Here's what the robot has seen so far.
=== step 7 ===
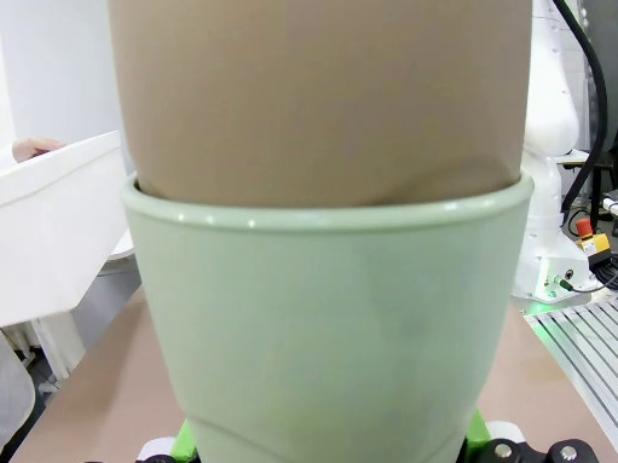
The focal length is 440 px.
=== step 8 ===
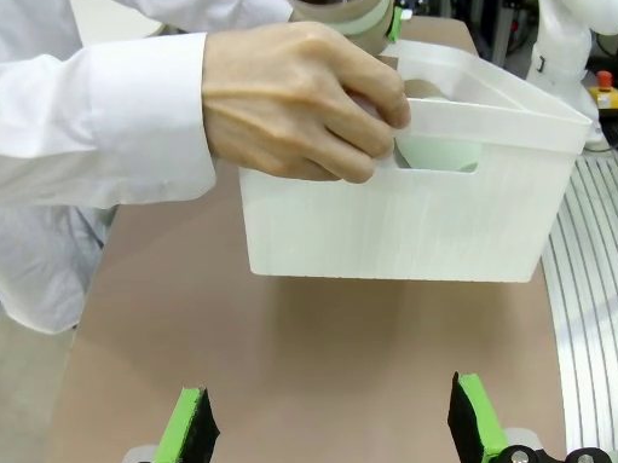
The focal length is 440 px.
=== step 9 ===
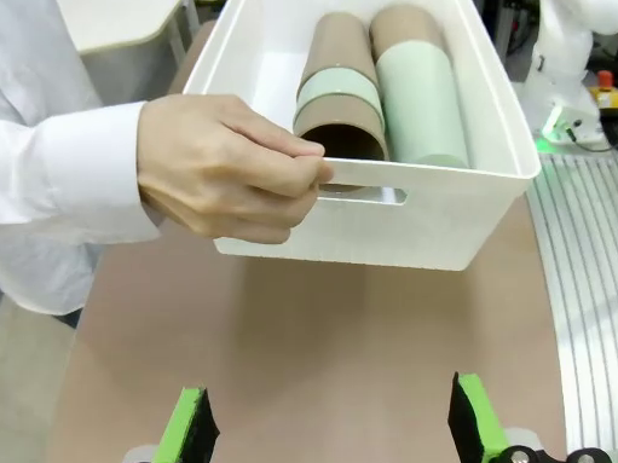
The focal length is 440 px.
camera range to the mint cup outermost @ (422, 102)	0.36 metres
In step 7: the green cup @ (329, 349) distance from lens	0.06 metres
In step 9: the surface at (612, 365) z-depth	0.56 metres
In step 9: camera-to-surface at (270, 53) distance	0.53 metres
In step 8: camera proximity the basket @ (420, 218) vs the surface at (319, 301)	the basket @ (420, 218)
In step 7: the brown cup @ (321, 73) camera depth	0.05 metres
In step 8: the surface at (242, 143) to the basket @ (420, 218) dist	0.14 metres
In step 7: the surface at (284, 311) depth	0.06 metres
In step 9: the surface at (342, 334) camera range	0.49 metres
